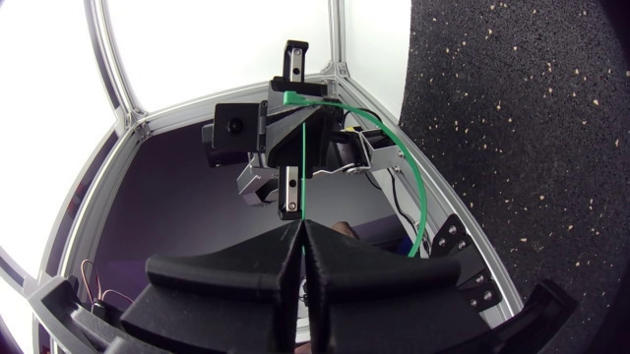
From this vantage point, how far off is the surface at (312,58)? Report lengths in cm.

68.6 centimetres

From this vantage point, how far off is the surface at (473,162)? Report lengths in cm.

24.5 centimetres

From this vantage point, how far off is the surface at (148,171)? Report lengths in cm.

169.8 centimetres

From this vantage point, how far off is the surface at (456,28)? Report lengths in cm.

20.4 centimetres

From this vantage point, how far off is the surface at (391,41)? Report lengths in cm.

38.9 centimetres

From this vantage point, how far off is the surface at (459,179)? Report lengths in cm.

28.2 centimetres

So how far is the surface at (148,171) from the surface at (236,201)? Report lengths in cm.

98.3 centimetres

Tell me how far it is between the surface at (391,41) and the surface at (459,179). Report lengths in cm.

30.4 centimetres

